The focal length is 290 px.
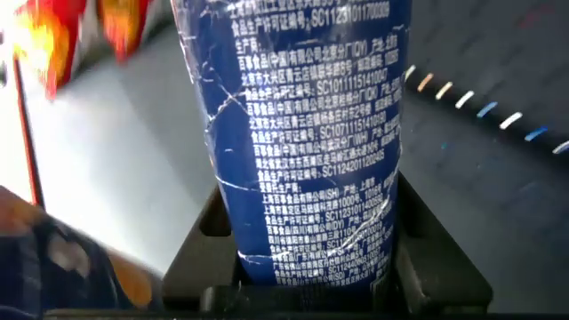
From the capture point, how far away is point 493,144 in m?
0.198

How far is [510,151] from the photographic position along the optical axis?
192mm

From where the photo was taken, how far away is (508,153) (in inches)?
7.64

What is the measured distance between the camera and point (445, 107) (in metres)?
0.213

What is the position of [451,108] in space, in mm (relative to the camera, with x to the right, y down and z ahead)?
(123, -37, 211)

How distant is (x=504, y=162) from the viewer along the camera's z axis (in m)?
0.197

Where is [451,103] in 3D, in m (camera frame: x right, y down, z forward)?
(0.122, -0.040, 0.210)

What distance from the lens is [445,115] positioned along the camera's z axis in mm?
215

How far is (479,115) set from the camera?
199 millimetres

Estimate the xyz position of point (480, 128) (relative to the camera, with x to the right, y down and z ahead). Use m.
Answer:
(0.137, -0.021, 0.201)

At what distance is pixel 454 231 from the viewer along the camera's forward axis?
0.223 meters

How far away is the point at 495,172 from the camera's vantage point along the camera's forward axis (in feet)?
0.665
